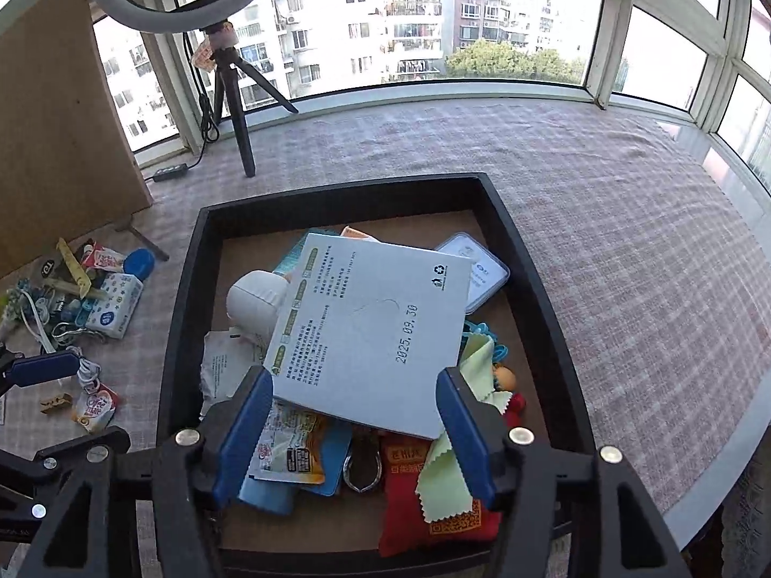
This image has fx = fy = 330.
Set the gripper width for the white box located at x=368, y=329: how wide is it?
0.114 m
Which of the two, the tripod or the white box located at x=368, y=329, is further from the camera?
the tripod
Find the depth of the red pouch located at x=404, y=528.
0.161 m
